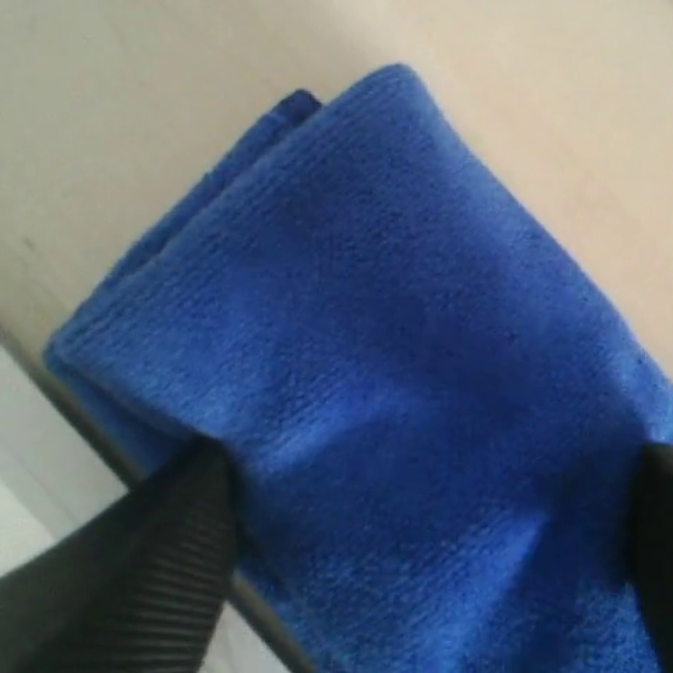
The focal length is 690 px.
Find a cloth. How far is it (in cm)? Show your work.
Pixel: (414, 352)
Edge pixels: (249, 576), (591, 282)
Size in the image = sqrt((591 - 249)**2 + (576 - 282)**2) = 451 px
Physical size ~ 7.3 cm
Depth = focal length * physical size / size in the image = 690 * 7.3 / 451 = 11.2 cm
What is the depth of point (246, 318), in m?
0.101
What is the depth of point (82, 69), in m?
0.127
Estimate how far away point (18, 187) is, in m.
0.121
